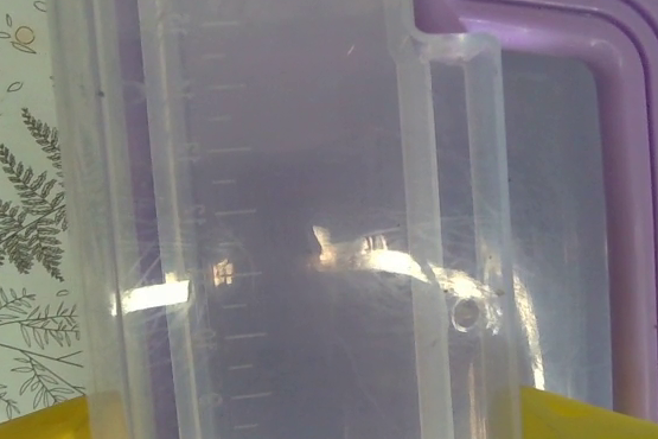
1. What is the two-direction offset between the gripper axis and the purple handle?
12.9 cm to the right and 7.6 cm up to line up with the purple handle.
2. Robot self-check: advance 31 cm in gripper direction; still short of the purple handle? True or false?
False.
